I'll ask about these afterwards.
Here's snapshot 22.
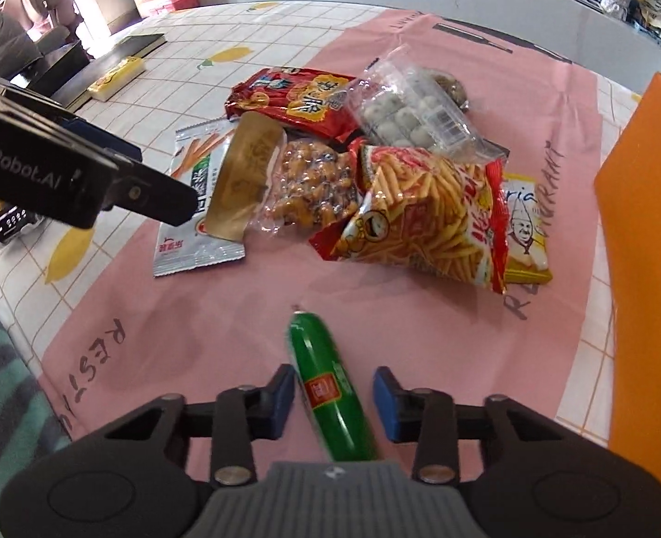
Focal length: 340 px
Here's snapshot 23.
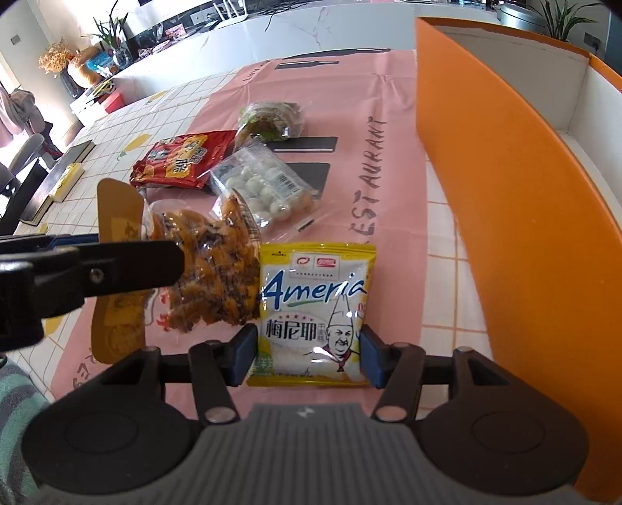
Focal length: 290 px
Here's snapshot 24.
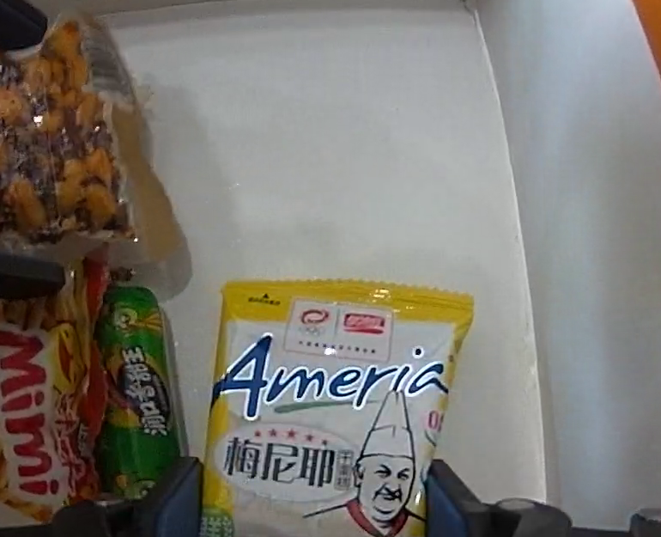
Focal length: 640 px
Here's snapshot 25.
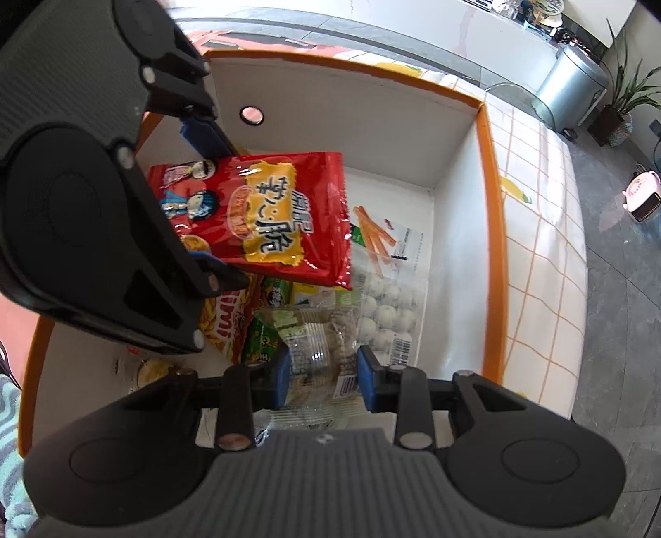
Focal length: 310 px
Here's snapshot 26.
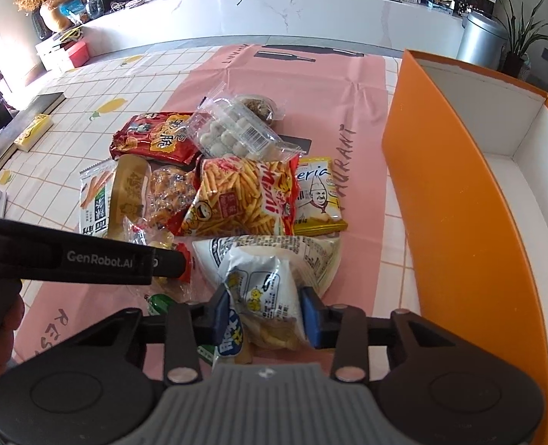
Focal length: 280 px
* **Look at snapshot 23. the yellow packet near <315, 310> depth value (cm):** 13.9
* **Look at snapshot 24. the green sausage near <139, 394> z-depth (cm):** 17.2
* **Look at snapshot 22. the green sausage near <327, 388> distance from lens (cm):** 13.6
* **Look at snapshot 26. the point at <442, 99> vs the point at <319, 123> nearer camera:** point at <442, 99>
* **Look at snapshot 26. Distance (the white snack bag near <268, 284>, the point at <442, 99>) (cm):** 16.2
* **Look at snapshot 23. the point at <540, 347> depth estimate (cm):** 9.2
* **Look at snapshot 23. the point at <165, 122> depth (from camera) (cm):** 38.1
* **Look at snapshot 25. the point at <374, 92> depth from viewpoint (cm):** 19.7
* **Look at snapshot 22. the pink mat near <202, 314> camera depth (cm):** 19.1
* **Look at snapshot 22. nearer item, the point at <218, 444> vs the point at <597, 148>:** point at <218, 444>
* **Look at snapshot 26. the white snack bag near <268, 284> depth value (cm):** 13.3
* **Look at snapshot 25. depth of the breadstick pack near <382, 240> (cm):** 25.4
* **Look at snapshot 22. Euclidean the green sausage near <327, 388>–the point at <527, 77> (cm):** 36.5
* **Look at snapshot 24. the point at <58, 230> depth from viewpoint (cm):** 15.7
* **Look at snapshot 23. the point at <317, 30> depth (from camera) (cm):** 121.2
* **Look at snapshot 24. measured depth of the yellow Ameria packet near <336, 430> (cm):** 13.7
